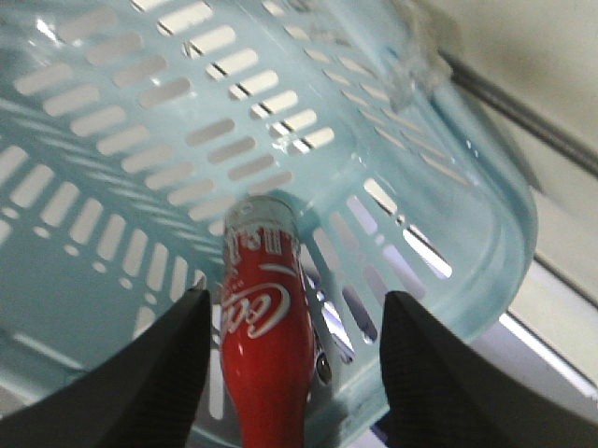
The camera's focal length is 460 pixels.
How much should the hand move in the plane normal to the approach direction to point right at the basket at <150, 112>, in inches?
Shift 3.8 in to the left and 0.8 in up.
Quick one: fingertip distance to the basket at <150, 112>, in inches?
Close to 9.1 in.
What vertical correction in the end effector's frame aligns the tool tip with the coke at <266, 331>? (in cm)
The TCP, moving up or down in the tool frame to center on the coke at <266, 331>, needs to go 7.3 cm down.
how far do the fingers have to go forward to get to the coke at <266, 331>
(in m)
It's 0.097 m.
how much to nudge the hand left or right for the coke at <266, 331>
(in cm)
Something like 1.6 cm to the left.
